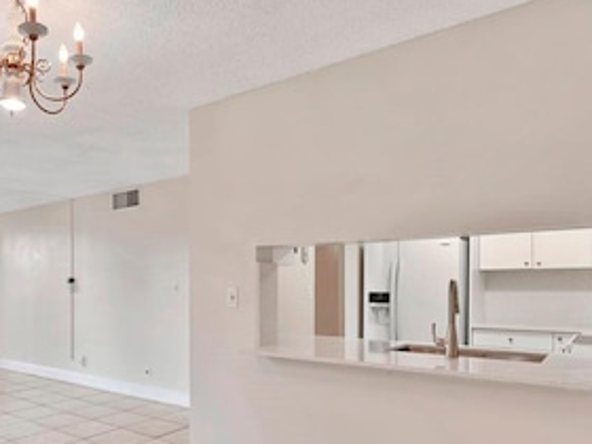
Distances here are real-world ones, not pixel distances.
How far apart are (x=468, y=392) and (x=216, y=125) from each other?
82.9 inches

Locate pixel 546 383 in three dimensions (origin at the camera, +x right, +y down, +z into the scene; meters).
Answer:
(0.96, 0.67, 2.24)

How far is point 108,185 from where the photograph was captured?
226 inches

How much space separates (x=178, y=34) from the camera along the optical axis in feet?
8.10

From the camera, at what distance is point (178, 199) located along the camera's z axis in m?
5.55

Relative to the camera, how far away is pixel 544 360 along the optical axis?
310 centimetres

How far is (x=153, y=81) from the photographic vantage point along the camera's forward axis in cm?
295

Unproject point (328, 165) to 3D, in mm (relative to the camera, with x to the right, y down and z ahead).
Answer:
(129, -283, 2922)

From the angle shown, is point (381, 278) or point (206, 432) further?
point (381, 278)

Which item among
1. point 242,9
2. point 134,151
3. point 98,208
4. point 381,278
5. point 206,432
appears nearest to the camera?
point 242,9

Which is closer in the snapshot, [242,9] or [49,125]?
[242,9]

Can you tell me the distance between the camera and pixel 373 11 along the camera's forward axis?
2.48 meters

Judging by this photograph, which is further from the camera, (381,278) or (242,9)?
(381,278)

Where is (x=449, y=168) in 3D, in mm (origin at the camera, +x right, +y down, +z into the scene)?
(655, -222, 2627)

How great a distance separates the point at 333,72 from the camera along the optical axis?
2971mm

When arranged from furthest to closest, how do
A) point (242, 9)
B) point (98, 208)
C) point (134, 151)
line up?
point (98, 208) > point (134, 151) > point (242, 9)

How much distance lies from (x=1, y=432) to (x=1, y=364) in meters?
3.88

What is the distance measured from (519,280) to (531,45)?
10.5 ft

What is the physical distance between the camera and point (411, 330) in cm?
529

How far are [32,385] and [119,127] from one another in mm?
4202

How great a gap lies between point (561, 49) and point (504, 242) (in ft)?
9.45

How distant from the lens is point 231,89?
10.5ft

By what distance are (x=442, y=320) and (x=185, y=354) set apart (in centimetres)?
263
